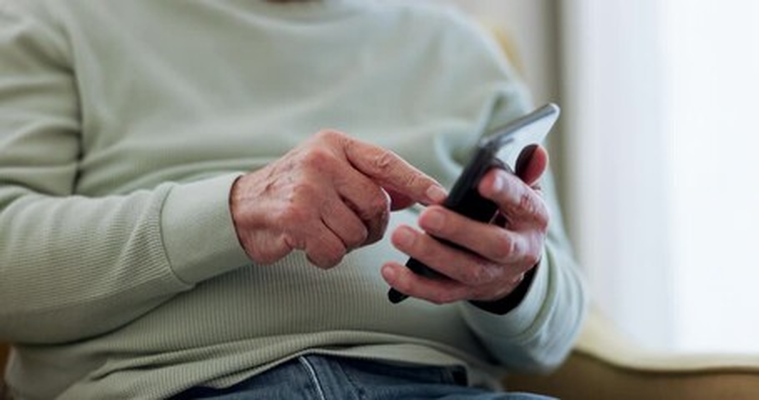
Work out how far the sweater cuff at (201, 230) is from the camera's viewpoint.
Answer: about 109.5 cm
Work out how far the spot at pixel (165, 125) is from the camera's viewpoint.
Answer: about 124.2 cm
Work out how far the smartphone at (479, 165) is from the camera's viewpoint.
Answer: about 97.8 cm
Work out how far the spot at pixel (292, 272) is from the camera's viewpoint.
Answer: about 115.6 cm
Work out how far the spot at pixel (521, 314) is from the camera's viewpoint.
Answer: about 118.0 cm
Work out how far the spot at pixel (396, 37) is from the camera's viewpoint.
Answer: about 136.8 cm
